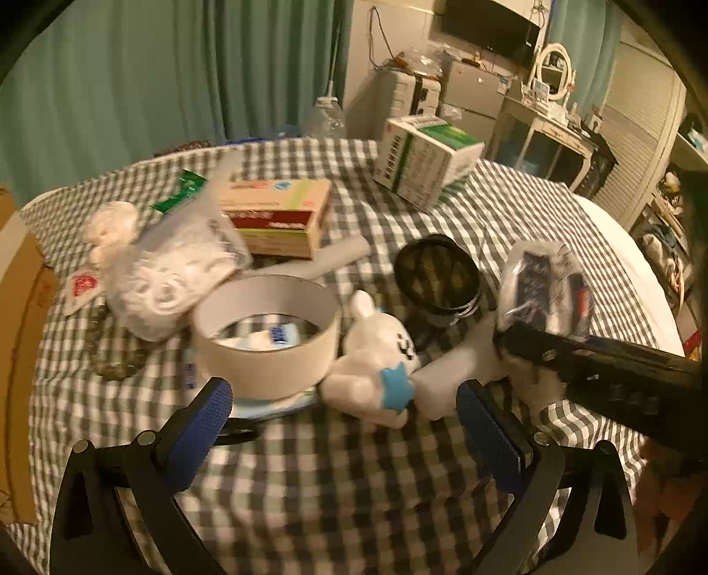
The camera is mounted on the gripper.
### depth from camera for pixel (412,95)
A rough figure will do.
~1.06 metres.

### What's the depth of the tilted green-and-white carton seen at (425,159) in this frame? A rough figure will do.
~0.21 metres.

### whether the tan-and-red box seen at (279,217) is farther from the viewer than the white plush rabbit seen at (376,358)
Yes.

